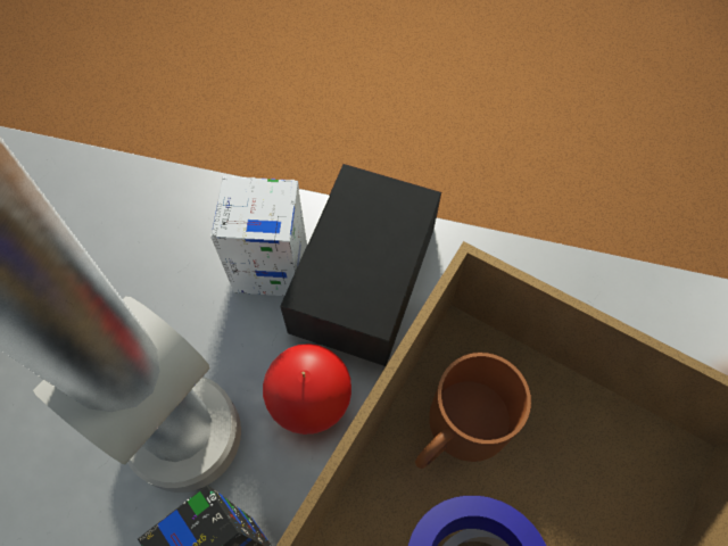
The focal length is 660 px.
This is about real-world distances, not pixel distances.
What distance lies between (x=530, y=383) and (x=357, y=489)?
0.198 m

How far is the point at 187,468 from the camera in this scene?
1.912 feet

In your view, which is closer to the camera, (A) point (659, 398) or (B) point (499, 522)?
(B) point (499, 522)

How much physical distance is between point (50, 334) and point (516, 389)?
41.1 cm

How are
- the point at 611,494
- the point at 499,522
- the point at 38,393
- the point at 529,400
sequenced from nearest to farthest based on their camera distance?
the point at 38,393 < the point at 499,522 < the point at 529,400 < the point at 611,494

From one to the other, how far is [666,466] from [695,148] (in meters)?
1.154

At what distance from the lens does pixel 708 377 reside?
0.536m

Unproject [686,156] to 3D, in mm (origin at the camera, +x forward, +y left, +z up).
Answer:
(1534, -752, 272)

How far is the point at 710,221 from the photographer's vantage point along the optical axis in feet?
4.780

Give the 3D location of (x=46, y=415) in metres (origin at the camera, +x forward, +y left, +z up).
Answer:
(0.638, 0.308, -0.138)

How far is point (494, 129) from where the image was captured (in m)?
1.567

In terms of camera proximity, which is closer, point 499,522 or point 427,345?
point 499,522

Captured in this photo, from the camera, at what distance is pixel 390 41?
1.690m

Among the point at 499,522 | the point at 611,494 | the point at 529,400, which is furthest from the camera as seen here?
the point at 611,494

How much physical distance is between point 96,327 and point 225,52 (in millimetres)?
1483

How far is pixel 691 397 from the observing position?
576 mm

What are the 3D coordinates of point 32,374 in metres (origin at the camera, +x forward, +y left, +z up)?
(0.656, 0.330, -0.101)

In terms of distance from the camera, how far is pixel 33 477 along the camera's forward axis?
0.613 metres

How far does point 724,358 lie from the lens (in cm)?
66.7

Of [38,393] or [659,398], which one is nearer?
[38,393]

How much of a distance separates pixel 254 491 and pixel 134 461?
0.362 feet

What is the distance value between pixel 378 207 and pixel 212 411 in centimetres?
25.2

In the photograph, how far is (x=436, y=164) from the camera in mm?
1521
